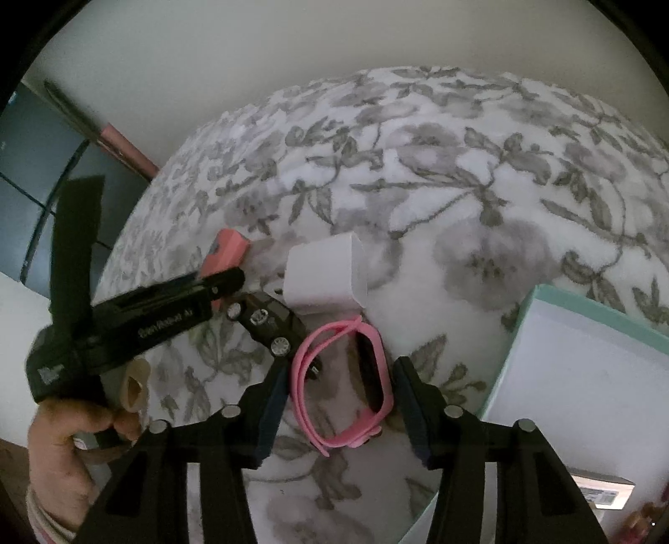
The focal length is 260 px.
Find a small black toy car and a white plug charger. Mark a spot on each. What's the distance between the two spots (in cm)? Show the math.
Small black toy car: at (267, 322), depth: about 13.7 cm
White plug charger: at (326, 277), depth: about 13.4 cm
Gap in the image plane: about 4.1 cm
Depth gap = 13.7 - 13.4 = 0.3 cm
Distance = sqrt(gap in the image plane^2 + depth gap^2) = sqrt(4.1^2 + 0.3^2) = 4.1 cm
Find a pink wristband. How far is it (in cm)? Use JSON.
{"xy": [342, 376], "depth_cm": 14.0}
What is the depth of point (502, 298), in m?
0.12
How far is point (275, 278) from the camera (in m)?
0.19
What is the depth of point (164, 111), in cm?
56.1
